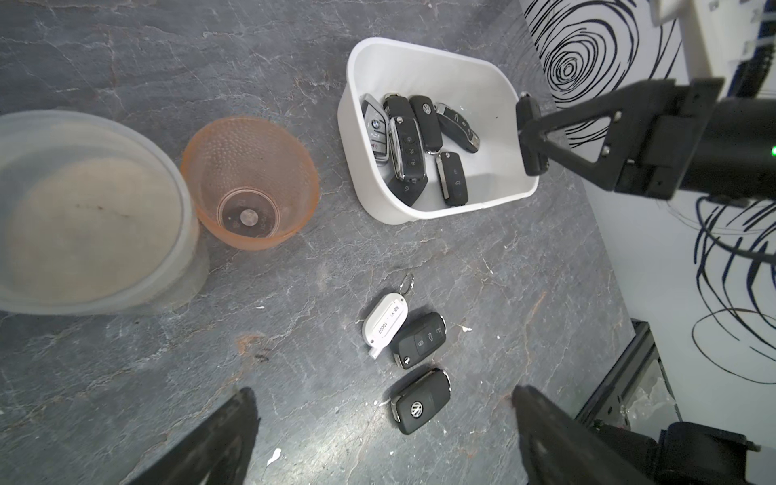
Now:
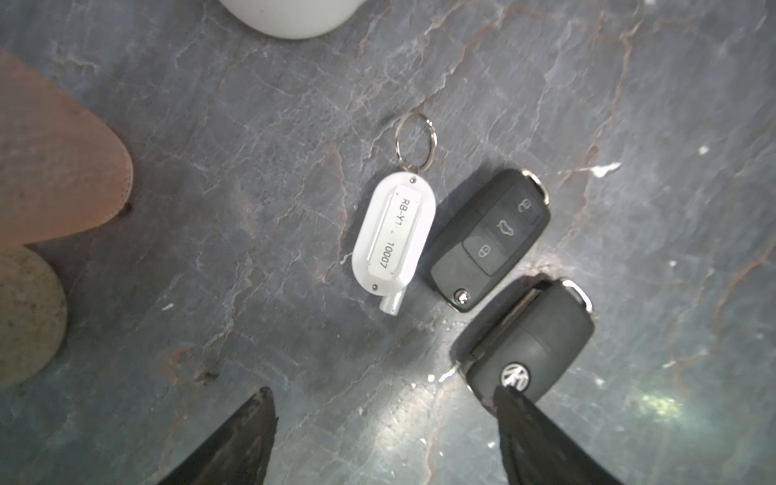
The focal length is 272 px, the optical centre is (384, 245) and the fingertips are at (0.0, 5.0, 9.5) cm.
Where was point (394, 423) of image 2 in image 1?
[349, 424]
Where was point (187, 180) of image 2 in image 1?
[302, 248]
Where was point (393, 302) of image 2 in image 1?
[376, 352]
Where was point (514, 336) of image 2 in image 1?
[422, 388]
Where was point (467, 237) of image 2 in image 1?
[416, 334]
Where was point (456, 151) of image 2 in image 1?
[417, 294]
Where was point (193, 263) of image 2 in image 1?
[285, 290]
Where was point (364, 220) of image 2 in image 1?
[377, 308]
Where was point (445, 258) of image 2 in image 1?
[406, 339]
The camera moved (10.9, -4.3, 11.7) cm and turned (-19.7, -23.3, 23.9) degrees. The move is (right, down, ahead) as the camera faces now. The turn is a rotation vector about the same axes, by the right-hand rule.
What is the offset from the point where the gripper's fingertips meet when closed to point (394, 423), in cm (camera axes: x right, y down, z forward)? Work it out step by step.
Same point in image 1: (349, 424)
Lens distortion: small
With the camera's turn undone = (349, 424) rotated by (19.7, 23.3, -23.9) degrees = (510, 297)
Shift in y = 297 - 423 = -126 px
Pixels from centre = 297 - 245 = 52 px
Depth = (focal length × move down - pixels from centre × move ahead) / shift = (272 × (-4.3) - 52 × 11.7) / (-126) = (-1169.6 - 608.4) / (-126) = -1778 / (-126) = 14.1 cm
Right of the camera ≈ 0.5 cm
Down from the camera ≈ 8.7 cm
From the fingertips = (right, down, depth) - fingertips = (0.5, 8.7, 14.1) - (0.0, 5.0, 9.5) = (0.5, 3.7, 4.6) cm
Between the fingers? no
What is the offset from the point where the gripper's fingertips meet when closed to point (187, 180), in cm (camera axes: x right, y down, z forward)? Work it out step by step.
Same point in image 1: (302, 248)
Lens distortion: small
With the camera's turn undone = (302, 248) rotated by (19.7, 23.3, -23.9) degrees = (400, 165)
Shift in x = 400 - 187 = 213 px
Pixels from centre = 400 - 384 = 16 px
Depth = (focal length × move right - pixels from centre × move ahead) / shift = (272 × 10.9 - 16 × 11.7) / 213 = (2964.8 - 187.2) / 213 = 2777.6 / 213 = 13.0 cm
Right of the camera ≈ -9.4 cm
Down from the camera ≈ -2.9 cm
From the fingertips = (right, down, depth) - fingertips = (-9.4, -2.9, 13.0) - (0.0, 5.0, 9.5) = (-9.4, -7.9, 3.5) cm
Between the fingers? no
